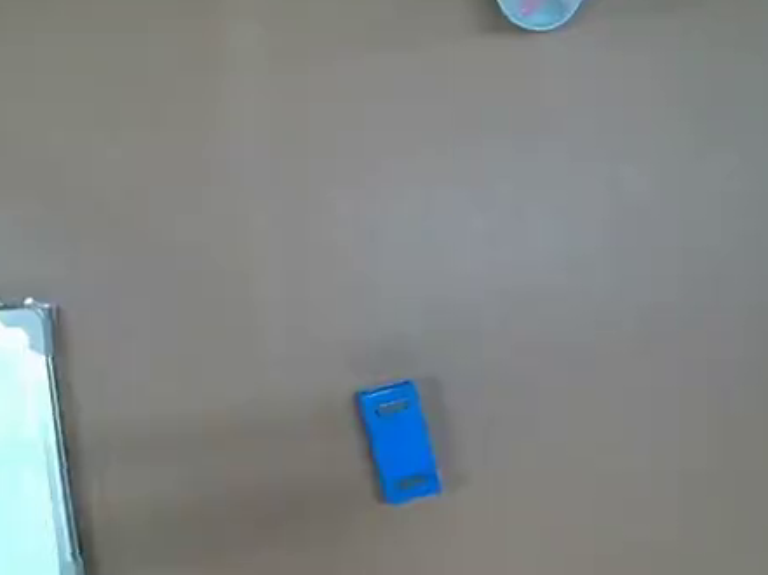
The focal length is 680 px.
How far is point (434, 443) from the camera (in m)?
0.654
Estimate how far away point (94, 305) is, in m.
0.648
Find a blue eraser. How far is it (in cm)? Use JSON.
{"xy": [390, 410], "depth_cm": 62.3}
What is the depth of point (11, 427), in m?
0.650
